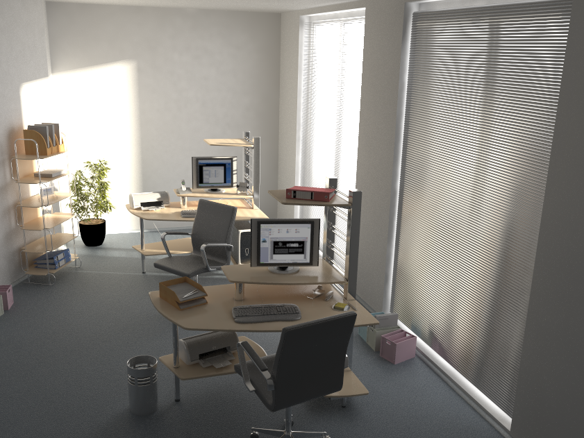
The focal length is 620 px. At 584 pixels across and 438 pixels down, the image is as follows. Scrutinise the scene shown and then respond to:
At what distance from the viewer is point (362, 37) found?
650cm

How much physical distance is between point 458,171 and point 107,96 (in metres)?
5.16

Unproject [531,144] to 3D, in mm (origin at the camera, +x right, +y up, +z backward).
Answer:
(1530, 474, -3920)

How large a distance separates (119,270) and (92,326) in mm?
1517

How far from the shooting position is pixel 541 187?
12.6 feet

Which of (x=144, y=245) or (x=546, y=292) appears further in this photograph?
(x=144, y=245)

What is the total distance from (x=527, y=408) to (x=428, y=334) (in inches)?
54.2

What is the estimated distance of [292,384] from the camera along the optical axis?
11.8 feet

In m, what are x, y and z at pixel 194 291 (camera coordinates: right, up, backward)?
(-0.71, -0.53, -4.48)

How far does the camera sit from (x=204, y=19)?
824 centimetres

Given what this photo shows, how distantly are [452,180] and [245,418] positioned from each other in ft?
7.83

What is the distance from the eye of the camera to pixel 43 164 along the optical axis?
711 cm

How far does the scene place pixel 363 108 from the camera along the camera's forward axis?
6143 mm

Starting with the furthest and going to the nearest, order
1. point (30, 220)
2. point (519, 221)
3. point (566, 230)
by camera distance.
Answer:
point (30, 220) > point (519, 221) > point (566, 230)

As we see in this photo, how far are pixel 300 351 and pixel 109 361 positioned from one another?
226 centimetres

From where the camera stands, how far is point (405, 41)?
210 inches

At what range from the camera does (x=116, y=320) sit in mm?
5859

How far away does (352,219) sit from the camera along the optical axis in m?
4.42

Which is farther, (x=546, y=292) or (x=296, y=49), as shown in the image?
(x=296, y=49)

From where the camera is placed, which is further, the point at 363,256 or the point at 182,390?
the point at 363,256

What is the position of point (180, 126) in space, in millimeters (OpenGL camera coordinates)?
(-1523, 1265, -8500)

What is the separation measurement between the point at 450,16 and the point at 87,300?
437cm

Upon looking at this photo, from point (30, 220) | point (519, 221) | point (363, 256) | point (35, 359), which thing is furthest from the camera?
point (30, 220)
